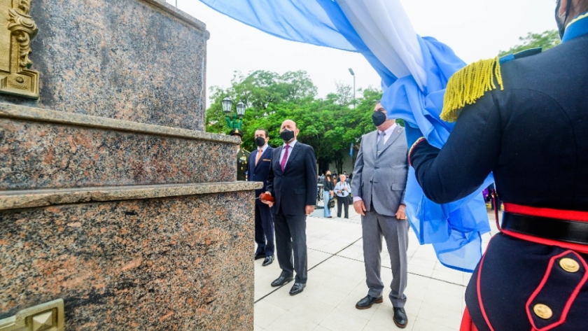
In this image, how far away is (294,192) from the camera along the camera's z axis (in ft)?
10.4

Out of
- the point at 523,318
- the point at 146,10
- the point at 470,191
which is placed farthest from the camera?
the point at 146,10

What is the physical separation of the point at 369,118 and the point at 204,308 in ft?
60.6

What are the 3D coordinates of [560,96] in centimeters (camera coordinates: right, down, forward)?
(77, -20, 75)

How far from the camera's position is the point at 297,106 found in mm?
22266

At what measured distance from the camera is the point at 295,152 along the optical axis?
3328 mm

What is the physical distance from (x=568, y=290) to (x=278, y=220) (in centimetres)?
283

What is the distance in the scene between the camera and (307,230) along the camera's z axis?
5.95 meters

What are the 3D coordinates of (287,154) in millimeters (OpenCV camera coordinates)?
(-88, -149, 3439)

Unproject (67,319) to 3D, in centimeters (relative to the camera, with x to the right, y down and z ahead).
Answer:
(-91, 62, 104)

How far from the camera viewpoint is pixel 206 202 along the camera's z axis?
1.49 meters

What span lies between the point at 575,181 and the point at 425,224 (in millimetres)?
773

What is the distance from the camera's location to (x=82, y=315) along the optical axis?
1.08 metres

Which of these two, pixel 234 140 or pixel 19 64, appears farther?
pixel 234 140

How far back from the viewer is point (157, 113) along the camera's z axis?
1.64m

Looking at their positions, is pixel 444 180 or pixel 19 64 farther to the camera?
pixel 19 64

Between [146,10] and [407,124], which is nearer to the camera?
[407,124]

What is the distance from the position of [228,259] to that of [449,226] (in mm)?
1297

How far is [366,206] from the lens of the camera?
2762 millimetres

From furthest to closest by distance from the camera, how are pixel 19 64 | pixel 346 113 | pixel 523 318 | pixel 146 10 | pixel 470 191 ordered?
pixel 346 113 → pixel 146 10 → pixel 19 64 → pixel 470 191 → pixel 523 318

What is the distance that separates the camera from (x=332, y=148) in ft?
73.9

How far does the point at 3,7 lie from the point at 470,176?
2.03 meters

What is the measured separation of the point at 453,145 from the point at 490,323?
60 cm
